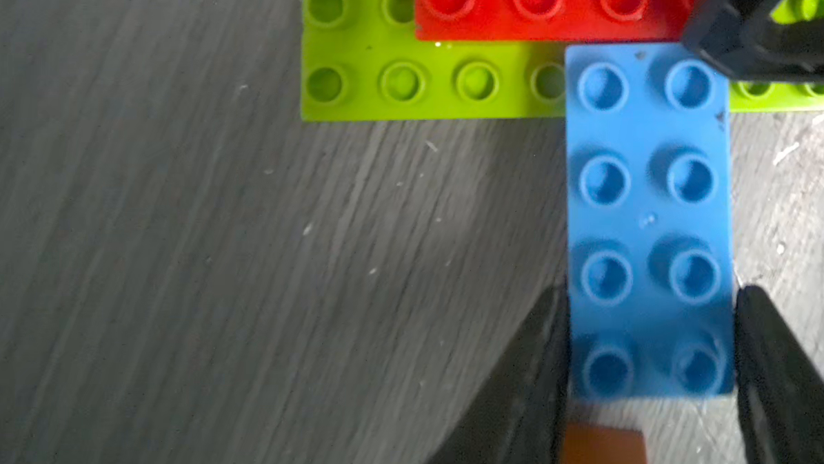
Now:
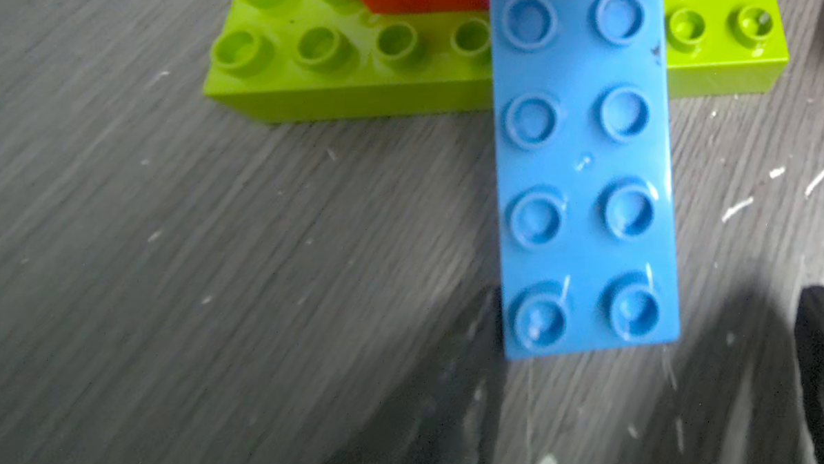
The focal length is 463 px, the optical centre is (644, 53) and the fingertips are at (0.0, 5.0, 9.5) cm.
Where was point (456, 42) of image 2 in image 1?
[534, 88]
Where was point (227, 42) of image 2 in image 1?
[314, 78]
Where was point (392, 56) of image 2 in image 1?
[475, 99]
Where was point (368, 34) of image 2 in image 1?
[449, 72]
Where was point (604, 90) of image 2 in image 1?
[670, 153]
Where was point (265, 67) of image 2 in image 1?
[354, 98]
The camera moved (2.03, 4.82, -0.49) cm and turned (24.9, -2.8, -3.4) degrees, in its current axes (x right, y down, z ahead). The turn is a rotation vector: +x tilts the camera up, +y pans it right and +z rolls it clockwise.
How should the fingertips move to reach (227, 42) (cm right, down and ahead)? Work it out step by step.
In image 1: (314, 78)
Lens distortion: small
With the camera's turn undone = (314, 78) rotated by (-24.9, 2.8, 3.4) degrees = (304, 272)
Shift in y = 272 − 42 = 230 px
Pixels from centre = 272 − 53 = 219 px
Depth = (focal length × move down − pixels from centre × move ahead) ÷ shift = (463 × 4.82 − 219 × (-0.49)) ÷ 230 = (2231.66 − (-107.31)) ÷ 230 = 2338.97 ÷ 230 = 10.2 cm
Right of the camera = (x − centre x) × depth ÷ focal length = (227 − 644) × 10.2 ÷ 463 = -9.2 cm
Down from the camera = (y − centre y) × depth ÷ focal length = (42 − 53) × 10.2 ÷ 463 = -0.2 cm
From the fingertips = (right, down, depth) − fingertips = (-9.2, -0.2, 10.2) − (0.0, 5.0, 9.5) = (-9.2, -5.2, 0.7) cm
Between the fingers? no
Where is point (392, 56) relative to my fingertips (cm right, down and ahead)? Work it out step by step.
In image 1: (475, 99)
Lens distortion: small
With the camera's turn undone = (475, 99) rotated by (-24.9, 2.8, 3.4) degrees = (468, 312)
Shift in y = 312 − 56 = 256 px
Pixels from centre = 312 − 53 = 259 px
Depth = (focal length × move down − pixels from centre × move ahead) ÷ shift = (463 × 4.82 − 259 × (-0.49)) ÷ 256 = (2231.66 − (-126.91)) ÷ 256 = 2358.57 ÷ 256 = 9.2 cm
Right of the camera = (x − centre x) × depth ÷ focal length = (392 − 644) × 9.2 ÷ 463 = -5.0 cm
Down from the camera = (y − centre y) × depth ÷ focal length = (56 − 53) × 9.2 ÷ 463 = 0.1 cm
From the fingertips = (right, down, depth) − fingertips = (-5.0, 0.1, 9.2) − (0.0, 5.0, 9.5) = (-5.0, -4.9, -0.3) cm
Between the fingers? no
